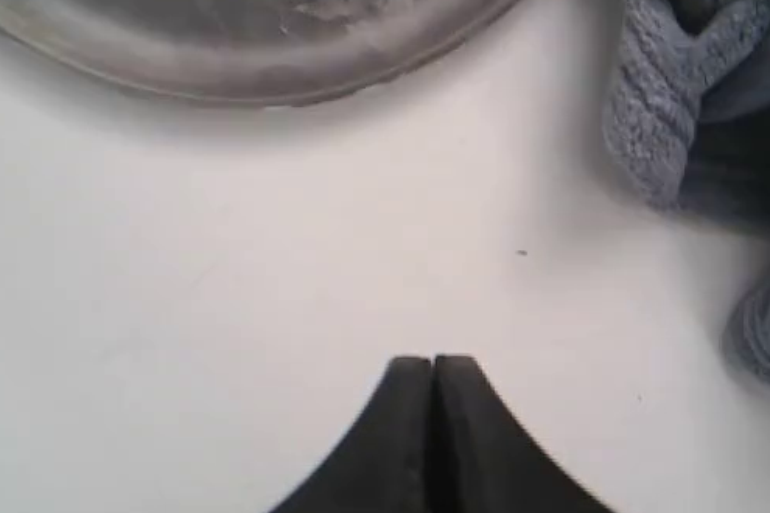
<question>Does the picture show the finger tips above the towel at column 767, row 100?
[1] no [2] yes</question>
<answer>1</answer>
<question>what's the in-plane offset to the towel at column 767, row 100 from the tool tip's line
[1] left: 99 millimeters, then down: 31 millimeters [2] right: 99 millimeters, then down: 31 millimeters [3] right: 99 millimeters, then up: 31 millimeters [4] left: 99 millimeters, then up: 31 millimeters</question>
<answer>3</answer>
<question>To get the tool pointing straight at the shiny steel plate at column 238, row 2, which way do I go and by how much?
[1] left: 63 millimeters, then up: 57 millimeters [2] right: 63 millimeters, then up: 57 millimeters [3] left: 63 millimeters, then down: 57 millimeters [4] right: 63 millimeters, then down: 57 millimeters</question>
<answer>1</answer>
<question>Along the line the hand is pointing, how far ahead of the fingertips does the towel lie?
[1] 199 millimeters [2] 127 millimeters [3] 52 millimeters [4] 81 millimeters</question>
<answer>2</answer>
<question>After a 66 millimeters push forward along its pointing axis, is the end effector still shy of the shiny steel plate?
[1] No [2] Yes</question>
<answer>2</answer>
